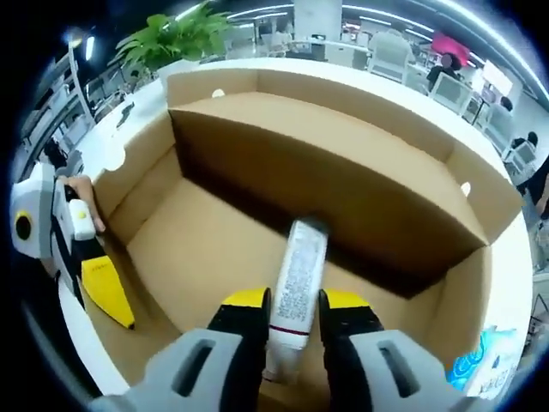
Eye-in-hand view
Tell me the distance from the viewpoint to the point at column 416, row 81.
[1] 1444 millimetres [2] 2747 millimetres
1
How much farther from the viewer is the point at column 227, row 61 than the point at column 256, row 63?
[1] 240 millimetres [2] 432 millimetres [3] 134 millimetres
3
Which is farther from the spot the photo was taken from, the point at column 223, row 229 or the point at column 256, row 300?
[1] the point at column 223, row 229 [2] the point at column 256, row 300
1
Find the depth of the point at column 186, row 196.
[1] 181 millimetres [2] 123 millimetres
1
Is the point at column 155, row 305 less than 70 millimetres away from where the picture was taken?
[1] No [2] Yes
1
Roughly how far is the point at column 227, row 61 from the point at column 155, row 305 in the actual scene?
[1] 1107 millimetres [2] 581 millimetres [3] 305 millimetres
1
